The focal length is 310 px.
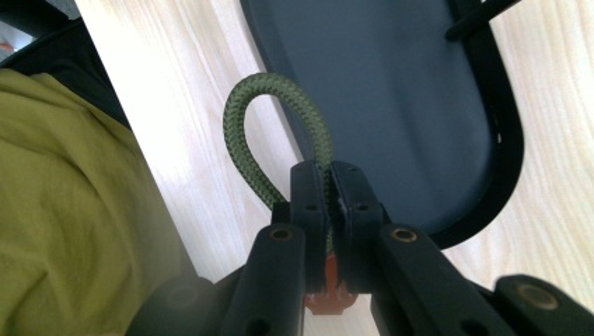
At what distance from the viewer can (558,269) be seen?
261mm

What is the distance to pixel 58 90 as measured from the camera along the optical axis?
1.110ft

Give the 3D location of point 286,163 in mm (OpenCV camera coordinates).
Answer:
(-9, -4, 261)

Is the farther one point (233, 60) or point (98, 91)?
point (98, 91)

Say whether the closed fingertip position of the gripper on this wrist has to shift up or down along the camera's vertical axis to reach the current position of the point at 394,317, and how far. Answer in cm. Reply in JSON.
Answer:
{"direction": "down", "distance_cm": 2.6}

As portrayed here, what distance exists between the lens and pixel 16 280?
0.924ft

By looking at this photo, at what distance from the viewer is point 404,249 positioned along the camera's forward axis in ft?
0.214

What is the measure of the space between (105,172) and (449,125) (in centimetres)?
32.7

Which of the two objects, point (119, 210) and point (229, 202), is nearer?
point (229, 202)

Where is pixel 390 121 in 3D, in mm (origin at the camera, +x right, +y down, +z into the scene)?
(77, -38, 250)

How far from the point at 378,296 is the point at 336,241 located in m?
0.020

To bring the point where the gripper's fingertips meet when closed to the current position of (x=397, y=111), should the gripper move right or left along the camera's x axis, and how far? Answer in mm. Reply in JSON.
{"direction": "right", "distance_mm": 73}

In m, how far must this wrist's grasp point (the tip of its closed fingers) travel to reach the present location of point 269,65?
0.165

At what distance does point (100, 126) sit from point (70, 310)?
7.45 inches

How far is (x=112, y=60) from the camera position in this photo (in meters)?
0.259

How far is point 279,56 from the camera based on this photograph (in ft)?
0.813

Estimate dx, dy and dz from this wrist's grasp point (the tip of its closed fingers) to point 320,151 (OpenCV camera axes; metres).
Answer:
(-0.001, -0.012, -0.007)

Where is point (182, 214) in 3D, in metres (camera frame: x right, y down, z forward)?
(-0.102, 0.042, 0.272)

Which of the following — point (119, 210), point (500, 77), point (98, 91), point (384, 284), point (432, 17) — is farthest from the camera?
point (98, 91)

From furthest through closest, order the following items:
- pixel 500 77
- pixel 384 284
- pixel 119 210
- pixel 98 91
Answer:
pixel 98 91 → pixel 119 210 → pixel 500 77 → pixel 384 284

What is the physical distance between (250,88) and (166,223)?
28.8cm

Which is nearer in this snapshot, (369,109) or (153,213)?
(369,109)

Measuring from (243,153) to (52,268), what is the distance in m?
0.300

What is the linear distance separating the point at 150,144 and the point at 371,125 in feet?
0.627

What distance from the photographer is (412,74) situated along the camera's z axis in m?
0.244

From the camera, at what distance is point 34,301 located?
296 mm

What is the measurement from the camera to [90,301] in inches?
12.35
